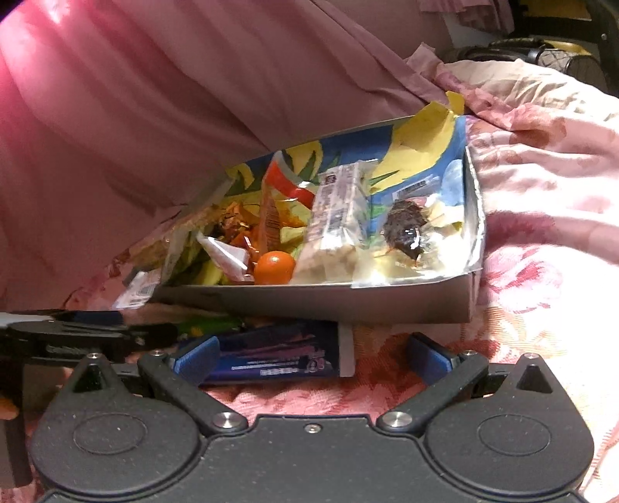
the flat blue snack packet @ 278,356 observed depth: 0.170 m
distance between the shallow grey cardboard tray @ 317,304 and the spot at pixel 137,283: 0.172 m
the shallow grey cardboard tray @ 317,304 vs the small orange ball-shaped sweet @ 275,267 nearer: the shallow grey cardboard tray
